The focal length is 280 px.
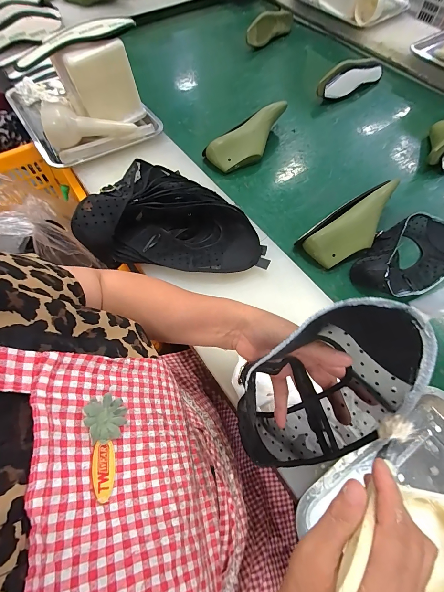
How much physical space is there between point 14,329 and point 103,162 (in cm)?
59.6

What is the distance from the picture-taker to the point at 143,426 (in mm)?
253

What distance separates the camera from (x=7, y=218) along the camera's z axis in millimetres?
462

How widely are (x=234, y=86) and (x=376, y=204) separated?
2.289 ft

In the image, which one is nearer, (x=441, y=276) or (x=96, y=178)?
(x=441, y=276)

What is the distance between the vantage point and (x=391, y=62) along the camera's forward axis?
978mm

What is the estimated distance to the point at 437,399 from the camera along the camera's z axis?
421mm

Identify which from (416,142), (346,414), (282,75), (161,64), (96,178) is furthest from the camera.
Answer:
(161,64)

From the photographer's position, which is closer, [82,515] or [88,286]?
[82,515]

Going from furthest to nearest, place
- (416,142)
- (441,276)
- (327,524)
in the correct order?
1. (416,142)
2. (441,276)
3. (327,524)

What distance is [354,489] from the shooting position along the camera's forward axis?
21.2 centimetres

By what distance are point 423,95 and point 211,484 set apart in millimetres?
1223

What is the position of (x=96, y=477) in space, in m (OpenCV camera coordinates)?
(-0.093, 0.134, 0.210)

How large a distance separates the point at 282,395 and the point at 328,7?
4.737 feet

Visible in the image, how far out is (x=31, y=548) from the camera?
0.158 metres

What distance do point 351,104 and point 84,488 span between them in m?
1.187

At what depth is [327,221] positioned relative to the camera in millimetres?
597

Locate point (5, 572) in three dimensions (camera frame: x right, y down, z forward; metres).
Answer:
(-0.111, 0.142, 0.146)

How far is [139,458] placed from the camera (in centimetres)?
24.0

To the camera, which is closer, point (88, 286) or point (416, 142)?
point (88, 286)

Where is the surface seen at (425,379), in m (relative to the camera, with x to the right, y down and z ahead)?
(0.161, 0.066, 0.225)

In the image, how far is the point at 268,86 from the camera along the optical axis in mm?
960

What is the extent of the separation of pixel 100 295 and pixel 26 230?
0.769ft
